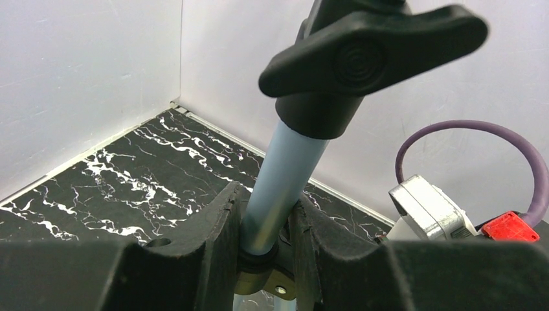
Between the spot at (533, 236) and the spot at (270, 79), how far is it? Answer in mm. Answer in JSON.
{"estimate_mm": 168}

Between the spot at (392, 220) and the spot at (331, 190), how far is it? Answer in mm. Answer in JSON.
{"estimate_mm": 162}

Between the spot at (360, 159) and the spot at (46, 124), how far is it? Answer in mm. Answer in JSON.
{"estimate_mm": 601}

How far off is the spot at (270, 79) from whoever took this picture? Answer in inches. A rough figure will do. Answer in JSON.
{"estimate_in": 3}

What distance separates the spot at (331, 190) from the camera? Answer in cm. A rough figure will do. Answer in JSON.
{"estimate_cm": 67}

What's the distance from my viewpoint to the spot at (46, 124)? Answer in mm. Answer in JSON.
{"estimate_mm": 457}

